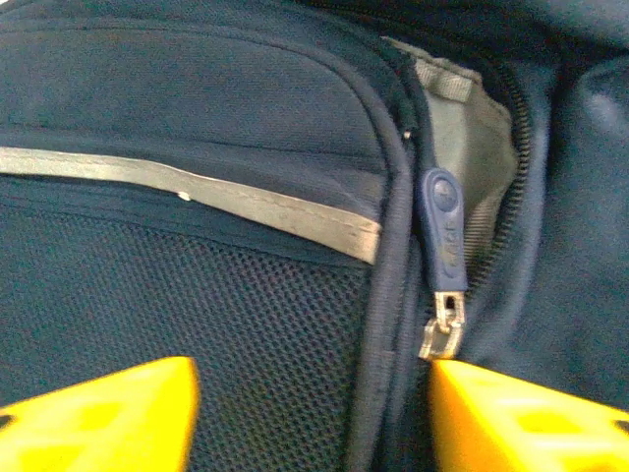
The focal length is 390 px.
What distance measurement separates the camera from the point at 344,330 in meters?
0.091

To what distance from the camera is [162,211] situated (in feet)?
0.380

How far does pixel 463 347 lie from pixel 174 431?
6.8cm

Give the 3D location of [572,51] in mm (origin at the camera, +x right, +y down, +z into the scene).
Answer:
(64, -46, 93)

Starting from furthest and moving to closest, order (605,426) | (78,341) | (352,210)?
1. (78,341)
2. (352,210)
3. (605,426)

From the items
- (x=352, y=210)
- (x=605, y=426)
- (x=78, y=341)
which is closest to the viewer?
(x=605, y=426)

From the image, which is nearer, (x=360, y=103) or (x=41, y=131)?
(x=360, y=103)

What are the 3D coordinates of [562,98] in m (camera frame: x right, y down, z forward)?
(0.065, -0.036, 0.097)

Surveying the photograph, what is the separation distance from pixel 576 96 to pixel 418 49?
1.75 inches

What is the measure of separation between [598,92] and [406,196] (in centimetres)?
5.2

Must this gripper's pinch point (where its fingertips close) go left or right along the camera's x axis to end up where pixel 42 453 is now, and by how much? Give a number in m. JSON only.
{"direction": "left", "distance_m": 0.042}

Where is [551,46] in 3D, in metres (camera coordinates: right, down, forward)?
(0.061, -0.048, 0.095)

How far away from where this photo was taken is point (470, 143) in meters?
0.109

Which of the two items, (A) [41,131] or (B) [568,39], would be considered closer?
(B) [568,39]

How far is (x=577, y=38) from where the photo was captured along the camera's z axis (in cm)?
8.9

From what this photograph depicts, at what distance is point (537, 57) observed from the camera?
9.9 cm

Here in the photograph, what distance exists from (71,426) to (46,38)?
13.1cm

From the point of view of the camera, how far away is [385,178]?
0.094 metres

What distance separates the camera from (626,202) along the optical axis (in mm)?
89

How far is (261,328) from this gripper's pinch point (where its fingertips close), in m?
0.017

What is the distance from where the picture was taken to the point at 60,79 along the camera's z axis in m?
0.130

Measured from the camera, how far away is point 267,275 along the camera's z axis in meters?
0.101

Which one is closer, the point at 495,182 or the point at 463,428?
the point at 463,428

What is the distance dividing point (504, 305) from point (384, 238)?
35 mm

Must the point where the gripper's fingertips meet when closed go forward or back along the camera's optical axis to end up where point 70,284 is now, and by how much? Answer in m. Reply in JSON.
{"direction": "forward", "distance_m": 0.029}

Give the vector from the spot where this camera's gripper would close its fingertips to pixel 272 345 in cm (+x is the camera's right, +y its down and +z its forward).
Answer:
(-1.0, -0.8, 0.2)

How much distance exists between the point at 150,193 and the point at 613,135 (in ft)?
0.404
